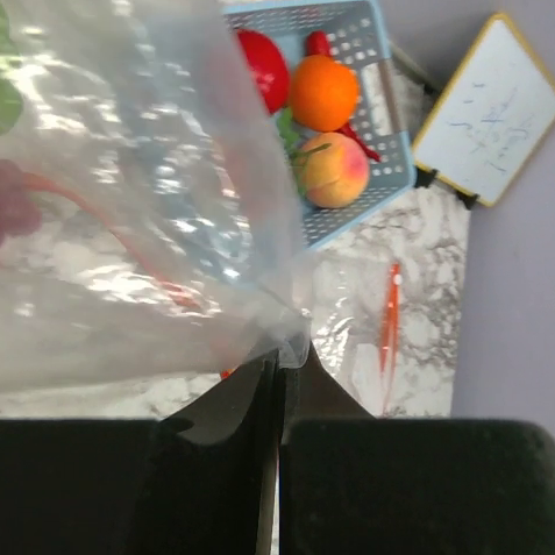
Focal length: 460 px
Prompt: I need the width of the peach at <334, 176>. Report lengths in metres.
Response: I'd say 0.074 m.

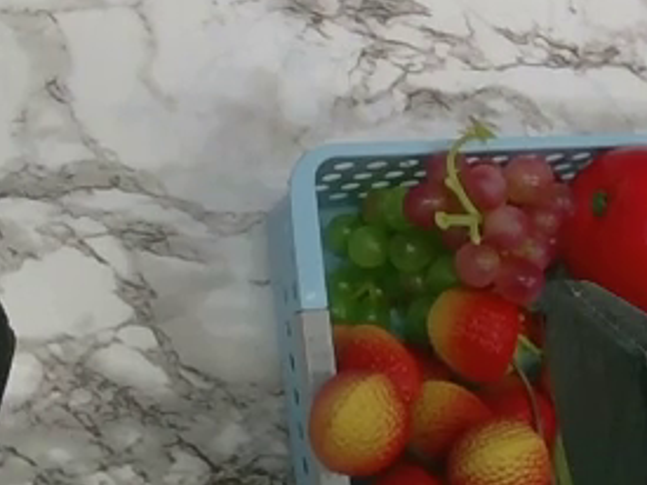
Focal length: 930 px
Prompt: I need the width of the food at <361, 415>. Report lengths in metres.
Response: I'd say 0.034 m.

